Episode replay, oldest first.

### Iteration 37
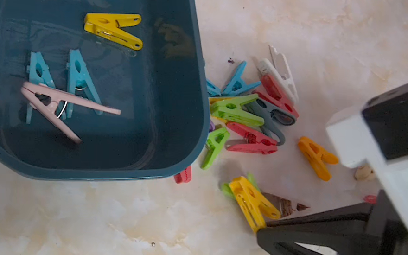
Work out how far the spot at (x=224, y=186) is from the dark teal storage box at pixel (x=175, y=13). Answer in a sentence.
My estimate is 150 mm.
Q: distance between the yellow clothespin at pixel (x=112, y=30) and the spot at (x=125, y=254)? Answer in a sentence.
My estimate is 183 mm.
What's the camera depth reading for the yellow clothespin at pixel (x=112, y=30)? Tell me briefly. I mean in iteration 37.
Approximately 276 mm.
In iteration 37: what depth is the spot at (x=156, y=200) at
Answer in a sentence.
That's 263 mm.

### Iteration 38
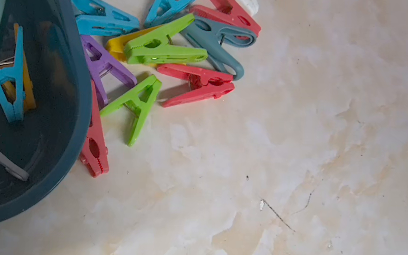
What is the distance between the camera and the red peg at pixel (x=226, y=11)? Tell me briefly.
258 mm.
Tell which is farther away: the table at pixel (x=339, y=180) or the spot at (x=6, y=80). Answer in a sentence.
The farther one is the table at pixel (x=339, y=180).
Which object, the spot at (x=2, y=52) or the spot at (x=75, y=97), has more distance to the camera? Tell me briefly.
the spot at (x=2, y=52)

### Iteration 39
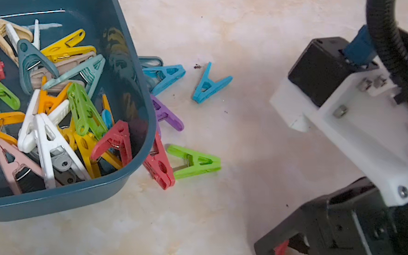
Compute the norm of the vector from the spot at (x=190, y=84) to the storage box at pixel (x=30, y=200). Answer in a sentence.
It's about 215 mm.
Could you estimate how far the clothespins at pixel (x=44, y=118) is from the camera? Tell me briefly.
Approximately 217 mm.
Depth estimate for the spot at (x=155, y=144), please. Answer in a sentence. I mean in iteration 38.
I'd estimate 209 mm.
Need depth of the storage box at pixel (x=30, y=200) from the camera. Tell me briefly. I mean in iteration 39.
Looks like 161 mm.
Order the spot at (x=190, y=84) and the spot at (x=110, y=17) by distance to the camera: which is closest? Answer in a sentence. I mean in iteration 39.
It looks like the spot at (x=110, y=17) is nearer.
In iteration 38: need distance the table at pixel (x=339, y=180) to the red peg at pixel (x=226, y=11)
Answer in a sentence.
I'd say 154 mm.
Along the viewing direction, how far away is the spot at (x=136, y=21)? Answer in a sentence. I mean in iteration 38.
I'd say 210 mm.
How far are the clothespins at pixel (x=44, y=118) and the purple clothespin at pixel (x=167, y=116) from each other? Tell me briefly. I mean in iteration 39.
Roughly 118 mm.
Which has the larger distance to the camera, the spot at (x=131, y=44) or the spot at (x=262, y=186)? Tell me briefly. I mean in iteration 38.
The spot at (x=262, y=186), by depth.
